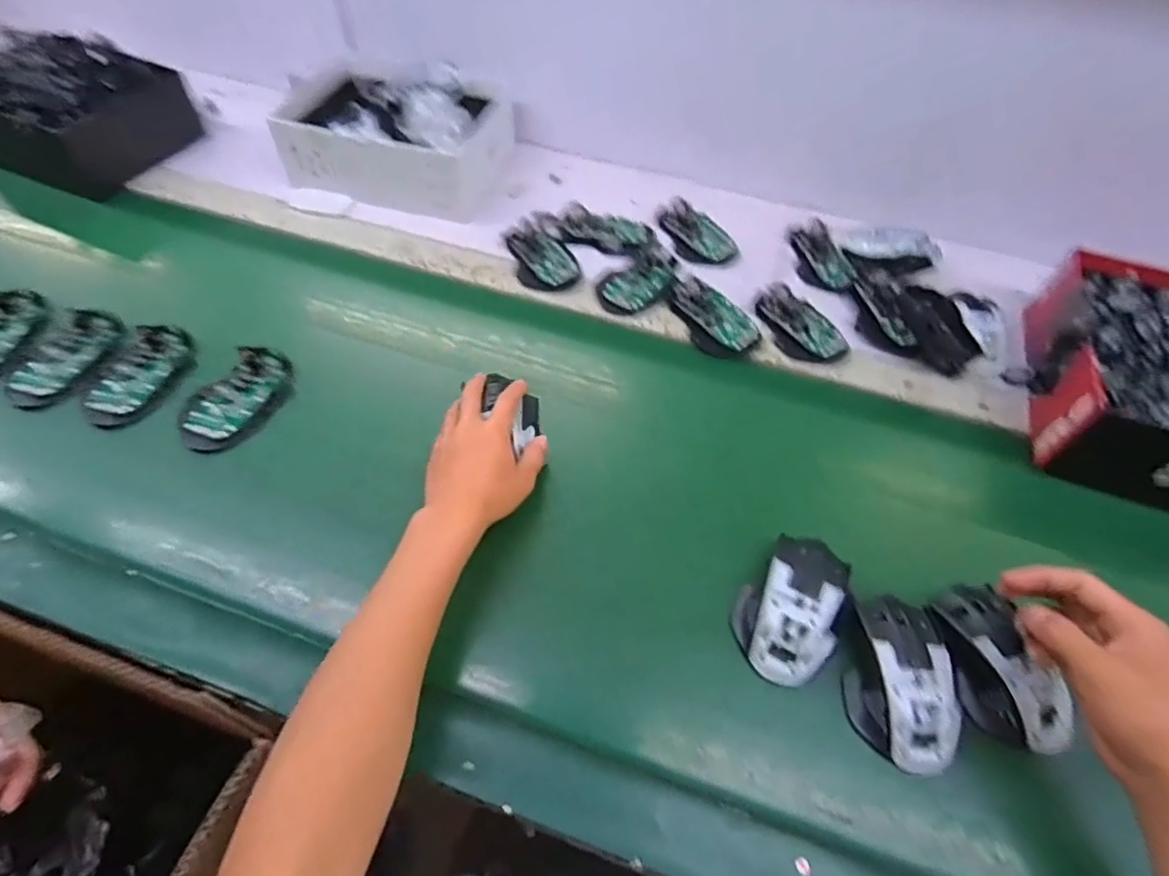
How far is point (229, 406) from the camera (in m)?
0.566
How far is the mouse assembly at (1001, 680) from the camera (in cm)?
44.1
